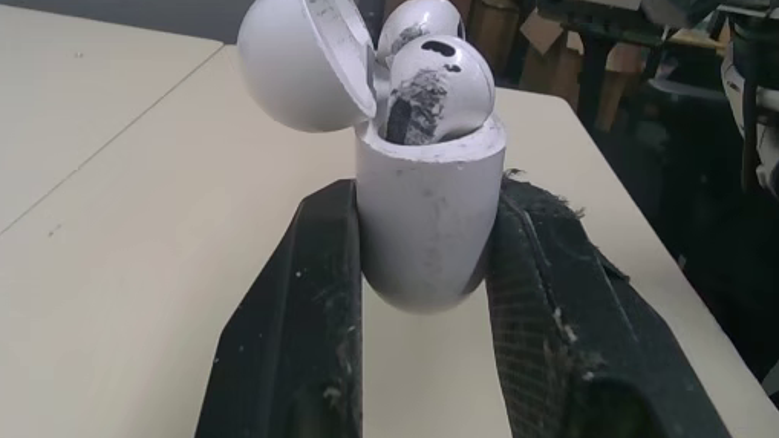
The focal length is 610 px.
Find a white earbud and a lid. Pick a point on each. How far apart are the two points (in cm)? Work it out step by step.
White earbud: at (441, 83), depth ≈ 7.6 cm
Lid: at (305, 42), depth ≈ 7.1 cm
Gap in the image plane ≈ 1.7 cm
Depth gap = 7.6 − 7.1 = 0.5 cm
Distance = √(gap in the image plane² + depth gap²) = √(1.7² + 0.5²) = 1.8 cm
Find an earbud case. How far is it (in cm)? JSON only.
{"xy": [427, 198], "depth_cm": 7.6}
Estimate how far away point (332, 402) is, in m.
0.059
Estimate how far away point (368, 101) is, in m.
0.077
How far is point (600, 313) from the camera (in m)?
0.064
